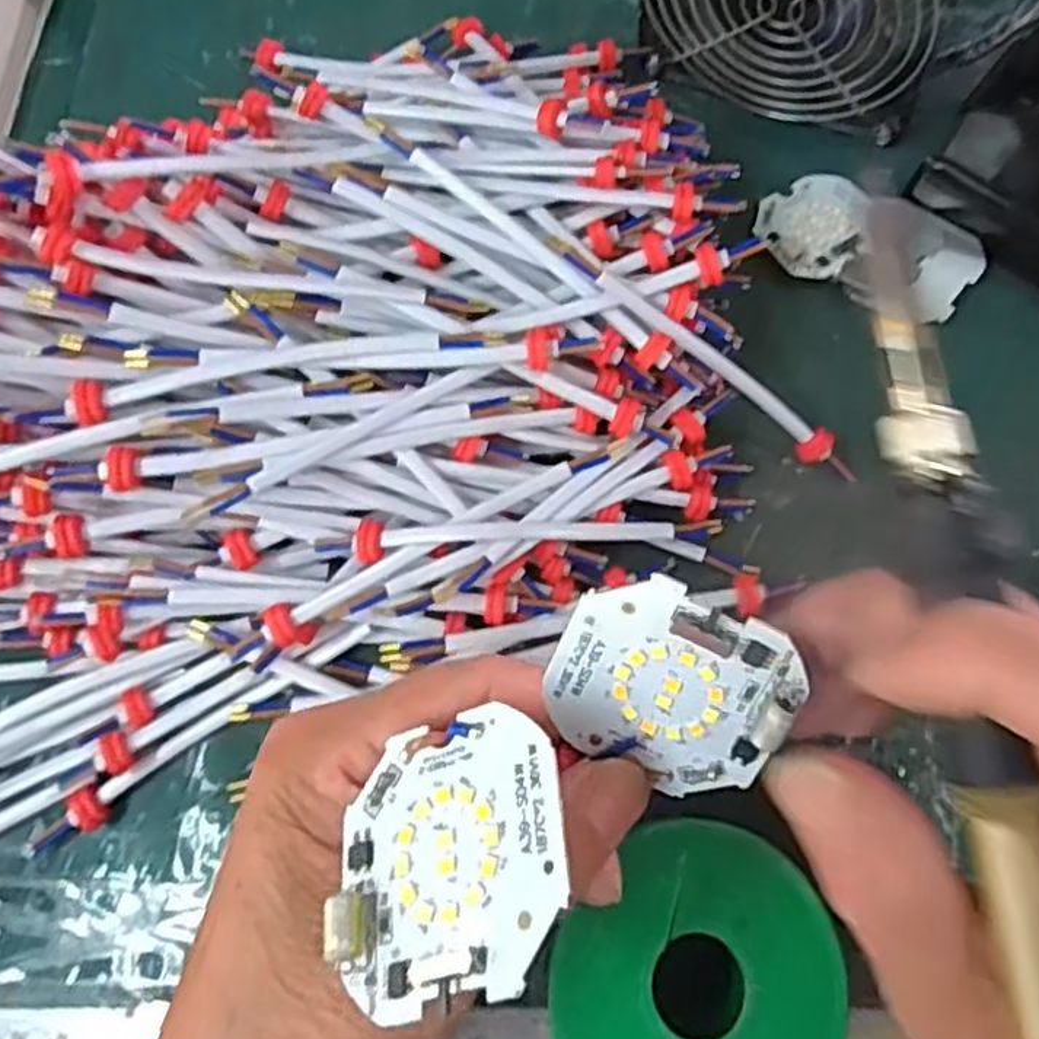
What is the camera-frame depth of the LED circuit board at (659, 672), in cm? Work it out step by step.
Opposite edges: (561, 633), (785, 742)
Actual size parallel to the image plane ≈ 5.0 cm
Apparent size = sqrt((785 - 561)^2 + (742 - 633)^2) = 249 px
Focal length ≈ 870 px
Depth = focal length * actual size / apparent size = 870 * 5.0 / 249 = 17.5 cm
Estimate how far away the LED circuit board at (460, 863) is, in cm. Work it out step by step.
Opposite edges: (493, 701), (493, 1005)
Actual size parallel to the image plane ≈ 5.5 cm
Apparent size = 1005 - 701 = 304 px
Depth = focal length * actual size / apparent size = 870 * 5.5 / 304 = 15.7 cm
